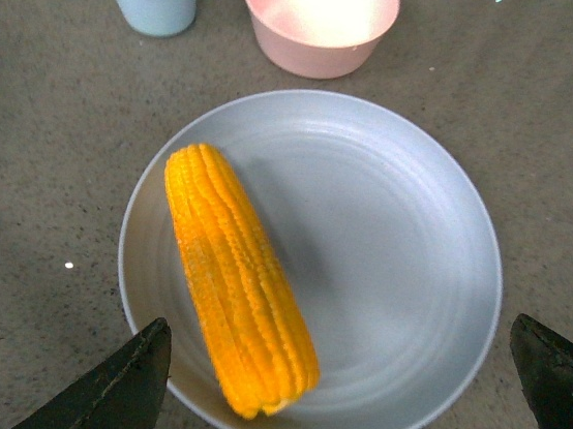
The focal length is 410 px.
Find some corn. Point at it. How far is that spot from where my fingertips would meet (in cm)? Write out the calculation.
Where the fingertips would meet: pixel (337, 327), depth ≈ 10.0 cm
Corn: pixel (260, 348), depth ≈ 19.4 cm
Forward = object depth - fingertip depth = 19.4 - 10.0 = 9.4 cm
Right of the fingertips ≈ -2.9 cm
Down from the fingertips ≈ 3.1 cm
Total distance = sqrt(forward^2 + right^2 + down^2) = sqrt(9.4^2 + (-2.9)^2 + 3.1^2) = 10.3 cm
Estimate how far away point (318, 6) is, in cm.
35.5
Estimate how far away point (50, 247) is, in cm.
24.9
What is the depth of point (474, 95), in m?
0.348
